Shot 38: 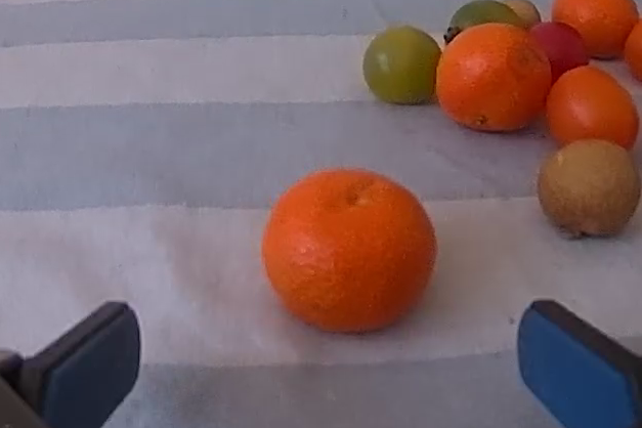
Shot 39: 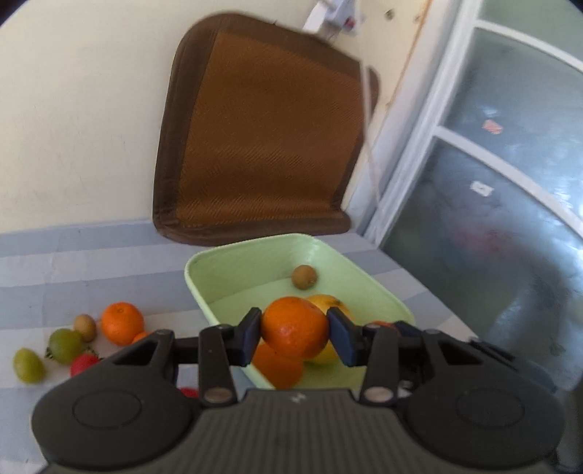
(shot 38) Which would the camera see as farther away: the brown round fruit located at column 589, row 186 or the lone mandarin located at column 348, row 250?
the brown round fruit
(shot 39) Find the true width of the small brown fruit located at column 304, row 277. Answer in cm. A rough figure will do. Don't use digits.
three centimetres
